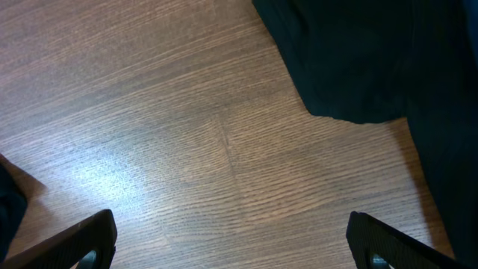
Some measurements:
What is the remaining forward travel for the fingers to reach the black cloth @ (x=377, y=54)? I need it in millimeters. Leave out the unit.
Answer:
119
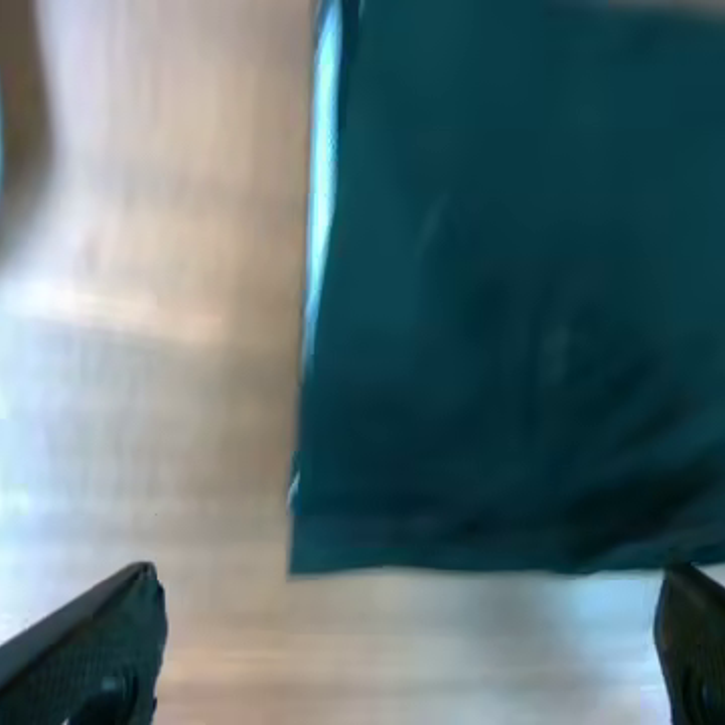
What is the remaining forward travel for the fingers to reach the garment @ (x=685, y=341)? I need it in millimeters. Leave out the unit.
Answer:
206
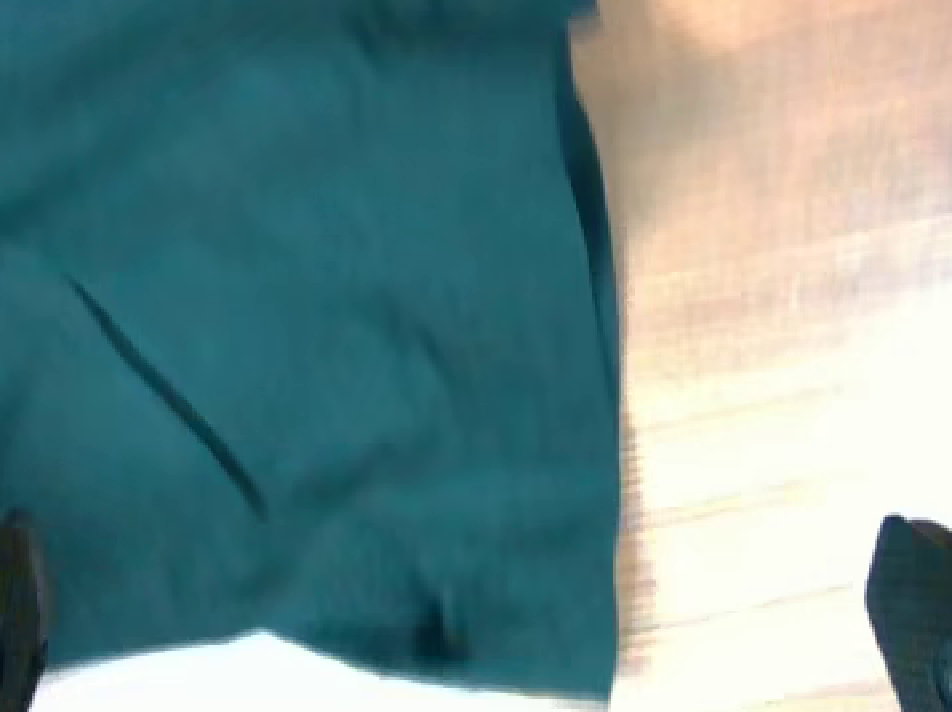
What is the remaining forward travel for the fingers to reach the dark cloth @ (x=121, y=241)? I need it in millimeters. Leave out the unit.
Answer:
245
